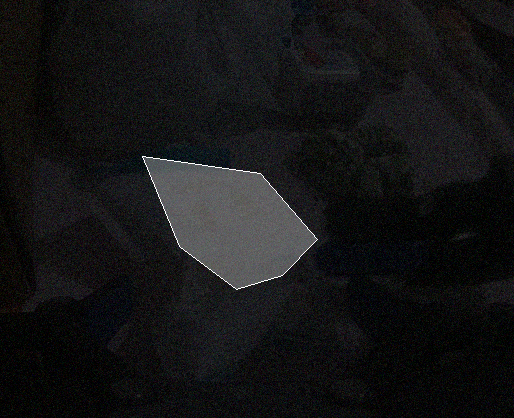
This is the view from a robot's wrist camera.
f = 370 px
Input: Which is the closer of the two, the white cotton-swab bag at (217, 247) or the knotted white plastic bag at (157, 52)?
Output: white cotton-swab bag
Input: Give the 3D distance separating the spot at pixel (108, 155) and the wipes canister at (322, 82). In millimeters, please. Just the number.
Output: 149
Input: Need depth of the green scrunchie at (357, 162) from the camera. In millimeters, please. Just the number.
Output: 248
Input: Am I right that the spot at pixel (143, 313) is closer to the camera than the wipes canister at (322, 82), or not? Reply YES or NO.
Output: YES
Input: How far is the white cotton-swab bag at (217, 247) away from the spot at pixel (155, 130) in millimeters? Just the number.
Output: 94
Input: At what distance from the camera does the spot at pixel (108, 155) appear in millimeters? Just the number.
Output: 206
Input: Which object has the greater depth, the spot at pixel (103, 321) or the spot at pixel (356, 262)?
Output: spot at pixel (356, 262)
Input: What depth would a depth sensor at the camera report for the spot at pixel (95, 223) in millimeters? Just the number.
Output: 181
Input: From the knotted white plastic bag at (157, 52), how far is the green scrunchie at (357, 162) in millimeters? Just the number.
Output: 149
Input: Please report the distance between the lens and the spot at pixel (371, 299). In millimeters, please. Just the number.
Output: 124
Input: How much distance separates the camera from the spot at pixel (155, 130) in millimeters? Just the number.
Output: 191
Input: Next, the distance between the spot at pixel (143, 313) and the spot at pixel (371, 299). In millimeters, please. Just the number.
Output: 101
